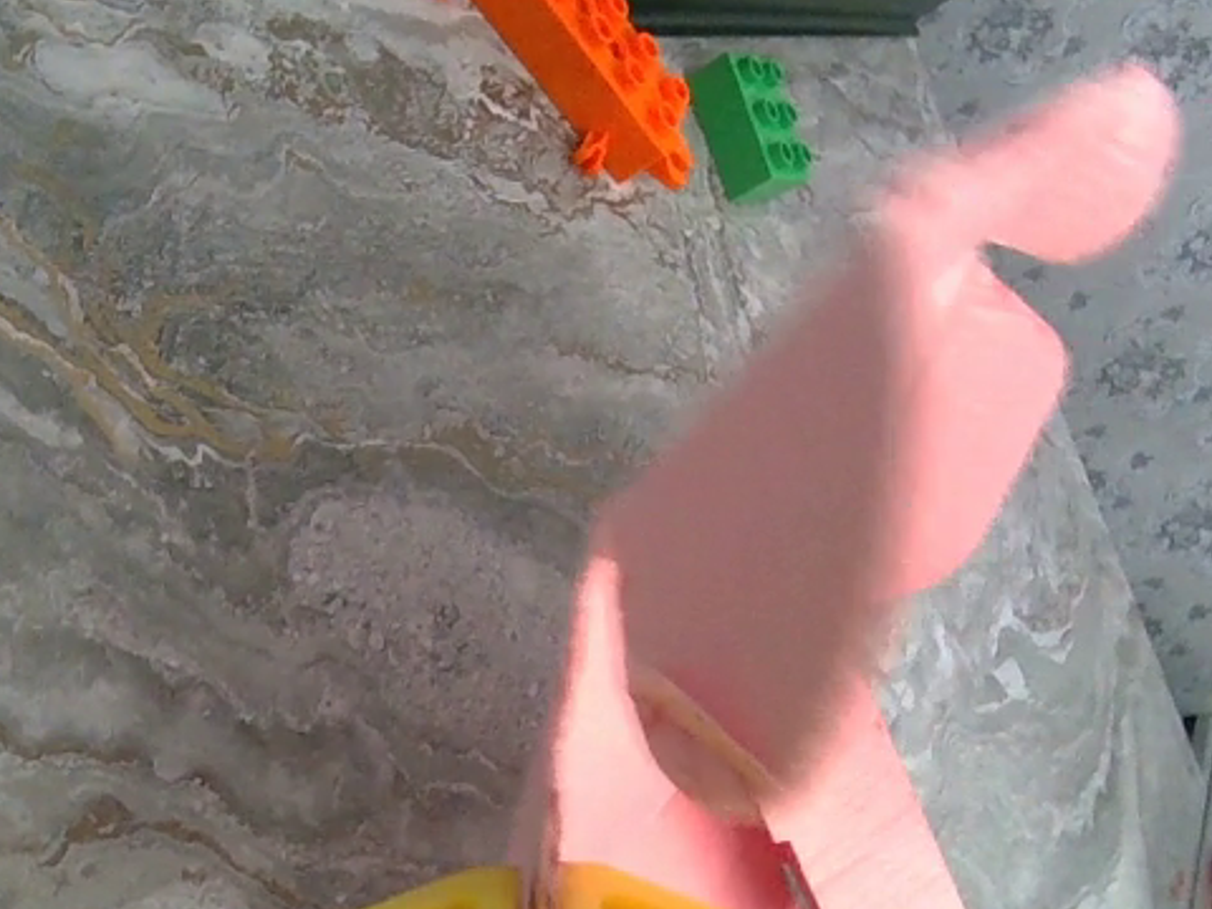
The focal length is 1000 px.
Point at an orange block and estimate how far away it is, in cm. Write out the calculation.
Pixel: (559, 46)
Opposite edges: (536, 80), (627, 7)
Size in the image = √((627 − 536)² + (80 − 7)²) = 117 px
True size ≈ 3.4 cm
Depth = focal length × true size ÷ size in the image = 1000 × 3.4 ÷ 117 = 29.1 cm
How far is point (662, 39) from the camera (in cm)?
35.4
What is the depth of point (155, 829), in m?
0.167
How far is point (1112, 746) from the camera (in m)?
0.523
